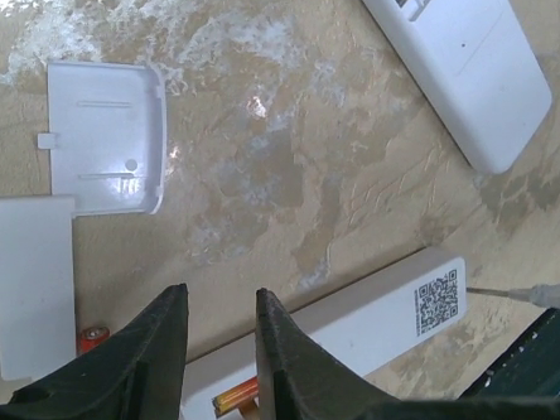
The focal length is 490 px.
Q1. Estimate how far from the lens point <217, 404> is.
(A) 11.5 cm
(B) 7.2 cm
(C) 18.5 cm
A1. C

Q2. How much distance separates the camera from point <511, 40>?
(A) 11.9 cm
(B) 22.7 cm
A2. B

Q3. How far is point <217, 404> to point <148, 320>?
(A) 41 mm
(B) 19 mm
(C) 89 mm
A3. C

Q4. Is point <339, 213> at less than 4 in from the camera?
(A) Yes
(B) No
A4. B

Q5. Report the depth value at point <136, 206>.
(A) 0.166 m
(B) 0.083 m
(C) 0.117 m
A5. A

